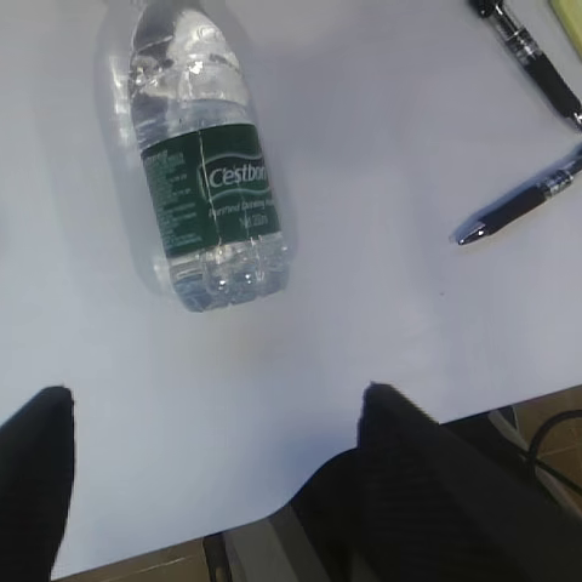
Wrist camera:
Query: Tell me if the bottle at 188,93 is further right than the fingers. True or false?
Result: false
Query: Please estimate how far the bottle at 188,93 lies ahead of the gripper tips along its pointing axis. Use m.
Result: 0.184
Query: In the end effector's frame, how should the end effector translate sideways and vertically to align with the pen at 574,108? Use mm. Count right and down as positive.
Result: (+204, -37)
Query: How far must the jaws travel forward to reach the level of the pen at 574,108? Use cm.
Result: 25.1
